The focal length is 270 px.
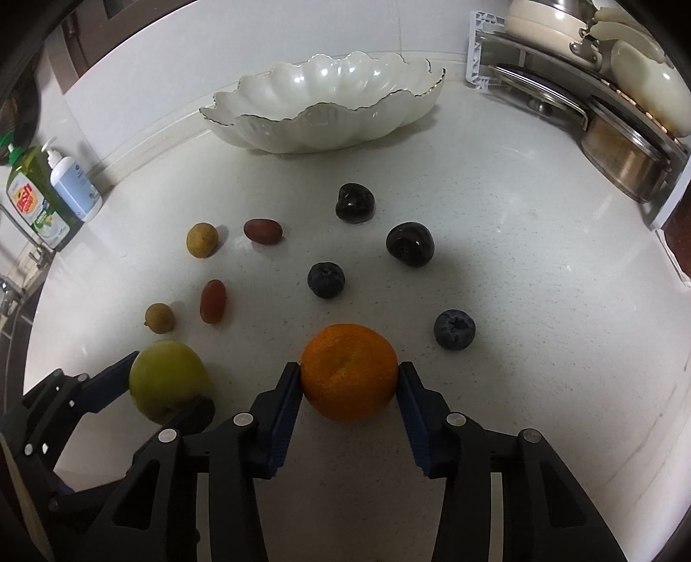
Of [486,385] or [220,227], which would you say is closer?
[486,385]

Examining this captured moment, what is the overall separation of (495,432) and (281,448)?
0.071 meters

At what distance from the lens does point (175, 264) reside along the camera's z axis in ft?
0.625

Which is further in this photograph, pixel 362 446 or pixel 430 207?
pixel 430 207

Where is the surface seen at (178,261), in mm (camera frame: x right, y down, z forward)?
(-146, -30, 192)

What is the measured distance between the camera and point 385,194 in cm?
19.9

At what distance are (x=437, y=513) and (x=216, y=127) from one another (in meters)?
0.329

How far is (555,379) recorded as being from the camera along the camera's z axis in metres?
0.117

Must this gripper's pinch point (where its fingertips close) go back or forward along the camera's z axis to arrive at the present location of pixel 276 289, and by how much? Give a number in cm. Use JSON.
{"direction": "forward", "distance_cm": 3.7}

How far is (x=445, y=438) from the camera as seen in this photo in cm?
7.0

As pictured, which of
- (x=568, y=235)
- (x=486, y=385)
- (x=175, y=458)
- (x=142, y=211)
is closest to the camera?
(x=175, y=458)

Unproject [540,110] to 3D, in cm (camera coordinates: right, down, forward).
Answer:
(34.4, -33.5, 29.5)

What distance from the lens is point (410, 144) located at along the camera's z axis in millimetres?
236

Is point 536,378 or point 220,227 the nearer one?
point 536,378

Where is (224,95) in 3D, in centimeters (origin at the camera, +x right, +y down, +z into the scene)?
(-16.7, -27.0, 25.1)

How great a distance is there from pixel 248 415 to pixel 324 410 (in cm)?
3.7

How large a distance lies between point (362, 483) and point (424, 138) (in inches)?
11.95

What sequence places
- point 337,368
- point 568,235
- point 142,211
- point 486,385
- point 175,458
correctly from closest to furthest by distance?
point 175,458
point 337,368
point 486,385
point 568,235
point 142,211

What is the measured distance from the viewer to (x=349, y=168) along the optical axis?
0.222 meters

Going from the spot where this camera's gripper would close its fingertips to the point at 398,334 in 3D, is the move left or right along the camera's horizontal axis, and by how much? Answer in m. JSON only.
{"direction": "right", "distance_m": 0.026}

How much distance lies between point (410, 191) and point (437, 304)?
10.2 centimetres

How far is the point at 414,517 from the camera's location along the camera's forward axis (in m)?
0.095

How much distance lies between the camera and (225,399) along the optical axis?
0.134m

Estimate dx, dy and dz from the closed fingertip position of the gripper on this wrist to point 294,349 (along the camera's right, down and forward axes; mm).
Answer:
(-32, -7, 16)

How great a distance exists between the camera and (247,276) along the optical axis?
174 millimetres

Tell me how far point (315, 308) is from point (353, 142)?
16.7 cm

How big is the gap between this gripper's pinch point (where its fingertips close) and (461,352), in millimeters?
60
